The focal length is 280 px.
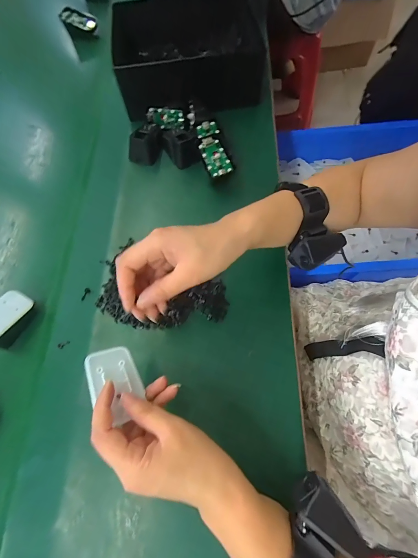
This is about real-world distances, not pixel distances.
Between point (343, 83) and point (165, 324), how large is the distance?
67.02 inches

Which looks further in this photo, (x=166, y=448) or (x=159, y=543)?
(x=159, y=543)

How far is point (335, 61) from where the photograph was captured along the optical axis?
1.355 metres

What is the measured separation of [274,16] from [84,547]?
1.305 meters

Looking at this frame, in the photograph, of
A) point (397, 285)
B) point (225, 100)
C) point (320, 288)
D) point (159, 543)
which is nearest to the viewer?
point (159, 543)

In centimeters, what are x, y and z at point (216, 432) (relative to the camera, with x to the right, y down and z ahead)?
(0.8, 15.9, 28.6)

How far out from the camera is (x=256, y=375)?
315 millimetres

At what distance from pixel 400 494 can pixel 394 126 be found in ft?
2.388

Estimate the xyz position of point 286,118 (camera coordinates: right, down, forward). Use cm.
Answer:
(33.9, -70.2, 120.2)

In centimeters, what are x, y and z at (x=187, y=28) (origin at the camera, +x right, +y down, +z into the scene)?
(-3.8, -44.5, 48.9)

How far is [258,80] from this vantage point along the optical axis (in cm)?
44.8

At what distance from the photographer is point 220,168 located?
39.2cm

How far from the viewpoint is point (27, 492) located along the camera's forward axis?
27.7cm

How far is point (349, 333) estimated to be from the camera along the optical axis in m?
0.349

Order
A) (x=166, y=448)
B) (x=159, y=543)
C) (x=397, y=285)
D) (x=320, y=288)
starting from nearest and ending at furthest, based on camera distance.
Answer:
(x=166, y=448) → (x=159, y=543) → (x=397, y=285) → (x=320, y=288)

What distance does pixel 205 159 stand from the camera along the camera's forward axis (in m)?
0.395

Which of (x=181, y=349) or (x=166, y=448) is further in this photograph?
(x=181, y=349)

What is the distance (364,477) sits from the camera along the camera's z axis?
0.323m

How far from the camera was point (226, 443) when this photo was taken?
11.03 inches

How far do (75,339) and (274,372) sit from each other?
9.54 inches

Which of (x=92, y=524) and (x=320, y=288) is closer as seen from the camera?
(x=92, y=524)

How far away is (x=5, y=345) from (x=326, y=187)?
0.425m

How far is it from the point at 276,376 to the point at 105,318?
21.7cm
